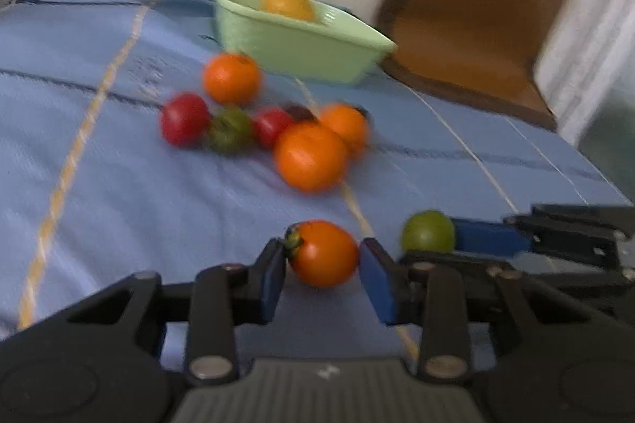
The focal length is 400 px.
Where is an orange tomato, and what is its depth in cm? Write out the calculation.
Location: (323, 253)
Edge pixels: (315, 220), (332, 287)
Span in pixels = sqrt((332 - 315)**2 + (287 - 220)**2) = 69 px
Actual span ~ 2.6 cm
Depth = focal length * actual span / span in pixels = 400 * 2.6 / 69 = 15.1 cm
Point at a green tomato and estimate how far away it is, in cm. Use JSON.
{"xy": [427, 231], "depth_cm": 18.6}
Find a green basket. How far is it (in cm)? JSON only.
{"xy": [299, 46], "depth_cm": 32.7}
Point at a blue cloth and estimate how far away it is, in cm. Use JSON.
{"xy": [24, 131], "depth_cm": 16.7}
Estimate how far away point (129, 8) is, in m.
0.326
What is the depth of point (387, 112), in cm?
35.8
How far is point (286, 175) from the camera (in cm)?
21.1
